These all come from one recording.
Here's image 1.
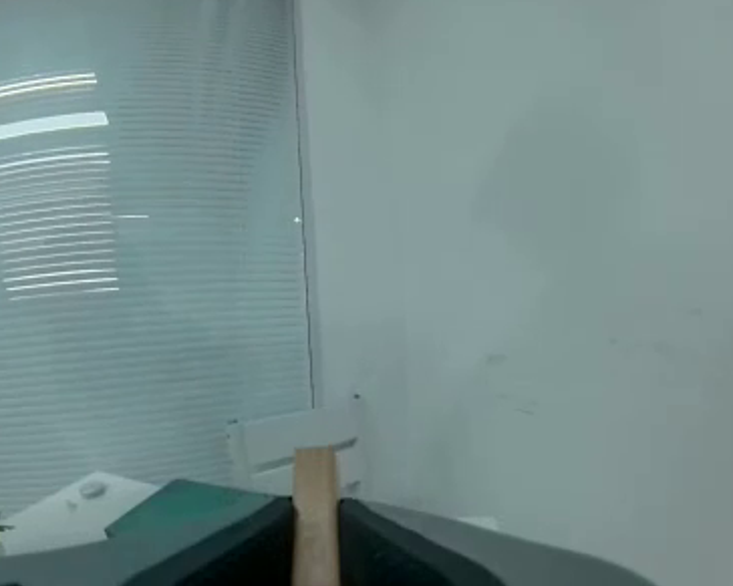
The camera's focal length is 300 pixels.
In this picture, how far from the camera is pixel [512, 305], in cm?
60.8 centimeters

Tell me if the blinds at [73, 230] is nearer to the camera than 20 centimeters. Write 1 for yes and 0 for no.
0

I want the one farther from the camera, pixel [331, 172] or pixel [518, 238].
pixel [331, 172]

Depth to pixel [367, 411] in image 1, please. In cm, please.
79.4 centimeters

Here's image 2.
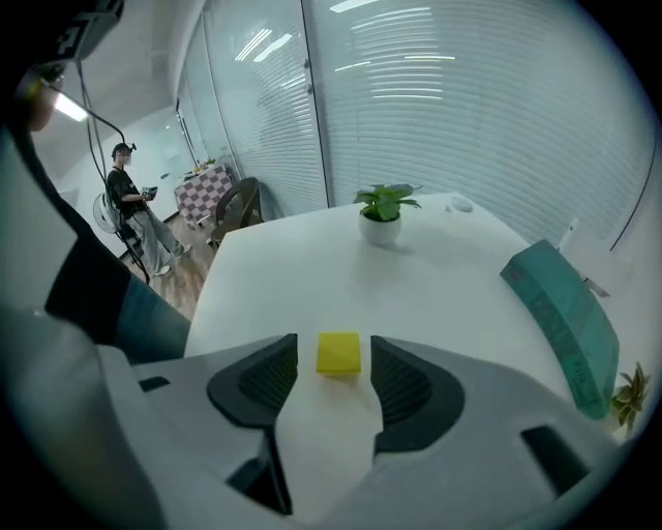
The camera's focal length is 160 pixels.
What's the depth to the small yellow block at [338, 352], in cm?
10.4 centimeters

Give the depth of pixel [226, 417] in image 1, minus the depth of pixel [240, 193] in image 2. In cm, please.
-64.1 centimeters

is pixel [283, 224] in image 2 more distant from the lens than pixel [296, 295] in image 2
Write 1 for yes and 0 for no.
1

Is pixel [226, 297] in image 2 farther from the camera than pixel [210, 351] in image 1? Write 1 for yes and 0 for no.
0

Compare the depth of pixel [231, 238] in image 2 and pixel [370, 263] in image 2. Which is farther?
pixel [231, 238] in image 2

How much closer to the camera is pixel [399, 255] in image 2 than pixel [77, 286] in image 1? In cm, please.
27.9 centimeters

